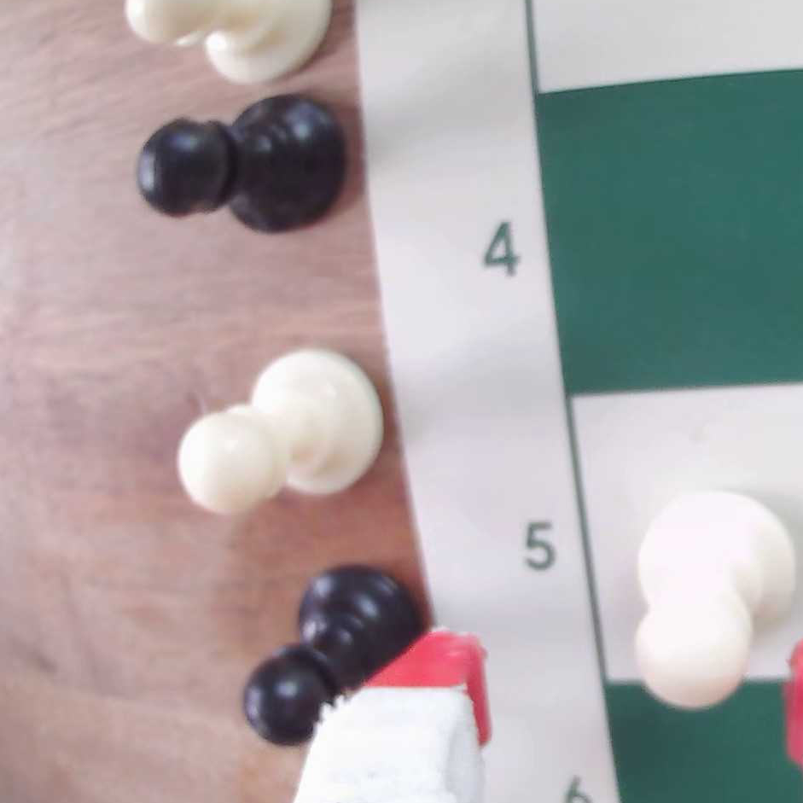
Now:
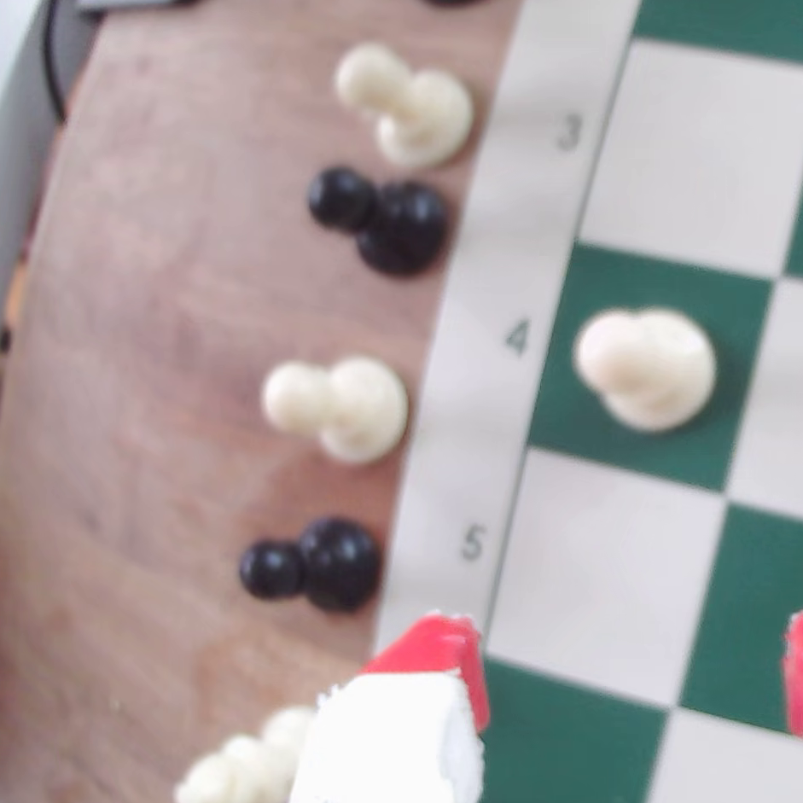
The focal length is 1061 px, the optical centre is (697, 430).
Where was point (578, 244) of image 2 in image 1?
[543, 98]
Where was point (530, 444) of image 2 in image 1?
[572, 391]
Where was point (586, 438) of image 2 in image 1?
[650, 358]
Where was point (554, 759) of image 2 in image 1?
[732, 772]
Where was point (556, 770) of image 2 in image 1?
[738, 782]
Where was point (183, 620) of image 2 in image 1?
[199, 747]
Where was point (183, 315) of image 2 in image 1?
[48, 377]
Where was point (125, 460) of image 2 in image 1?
[51, 580]
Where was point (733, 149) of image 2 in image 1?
out of view
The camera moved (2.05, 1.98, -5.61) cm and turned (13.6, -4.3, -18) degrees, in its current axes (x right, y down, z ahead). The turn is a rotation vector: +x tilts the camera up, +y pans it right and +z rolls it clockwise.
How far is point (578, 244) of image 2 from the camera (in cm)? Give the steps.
Match in image 1: (543, 98)
Lens distortion: too large to triangulate
Estimated depth ≈ 18.5 cm
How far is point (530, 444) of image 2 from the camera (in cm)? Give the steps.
Match in image 1: (572, 391)
Lens distortion: small
Corrected for the turn = (572, 391) rotated by (-13.6, 4.3, 18) degrees = (629, 616)
Parallax in y = 616 - 444 = 172 px
Pixels from centre = 616 - 430 = 186 px
Depth = (focal length * move down - pixels from centre * move ahead) / parallax = (1061 * 1.98 - 186 * (-5.61)) / 172 = (2100.78 - (-1043.46)) / 172 = 3144.24 / 172 = 18.3 cm
